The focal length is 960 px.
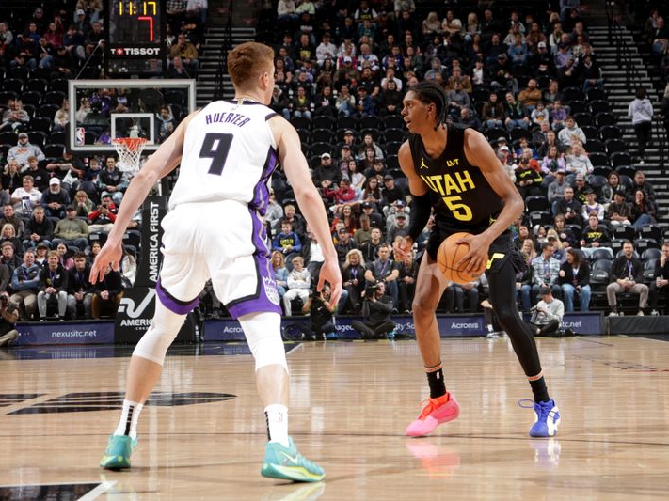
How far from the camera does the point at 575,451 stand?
4.43 meters

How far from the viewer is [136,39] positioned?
1378 cm

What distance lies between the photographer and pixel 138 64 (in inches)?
543

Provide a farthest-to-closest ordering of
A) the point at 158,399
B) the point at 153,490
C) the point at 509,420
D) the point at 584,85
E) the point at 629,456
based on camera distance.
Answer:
the point at 584,85 → the point at 158,399 → the point at 509,420 → the point at 629,456 → the point at 153,490

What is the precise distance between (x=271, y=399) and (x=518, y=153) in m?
15.5

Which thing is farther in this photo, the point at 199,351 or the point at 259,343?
the point at 199,351

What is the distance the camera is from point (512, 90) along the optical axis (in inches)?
800

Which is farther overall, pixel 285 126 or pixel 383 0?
pixel 383 0

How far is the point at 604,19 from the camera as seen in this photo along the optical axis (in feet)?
81.3

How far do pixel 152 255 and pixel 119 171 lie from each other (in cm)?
488

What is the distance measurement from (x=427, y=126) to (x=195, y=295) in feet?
5.98

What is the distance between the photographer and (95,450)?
454 cm

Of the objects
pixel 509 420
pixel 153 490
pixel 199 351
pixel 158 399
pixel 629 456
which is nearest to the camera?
pixel 153 490

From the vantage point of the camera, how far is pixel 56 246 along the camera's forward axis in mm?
15310

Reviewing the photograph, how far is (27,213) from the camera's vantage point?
16.5 metres

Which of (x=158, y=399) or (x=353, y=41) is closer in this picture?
(x=158, y=399)

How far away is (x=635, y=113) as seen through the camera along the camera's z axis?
2004 cm

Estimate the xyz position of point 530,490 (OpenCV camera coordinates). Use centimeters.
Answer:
(73, 89, 355)

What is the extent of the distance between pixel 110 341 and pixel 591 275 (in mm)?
7873

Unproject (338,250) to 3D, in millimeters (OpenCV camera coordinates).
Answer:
(62, 0, 15758)

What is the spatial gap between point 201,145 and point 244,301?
71 cm

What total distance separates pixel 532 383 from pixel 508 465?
1150mm

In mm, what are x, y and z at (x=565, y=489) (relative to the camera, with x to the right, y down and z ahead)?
(860, 888, 3547)
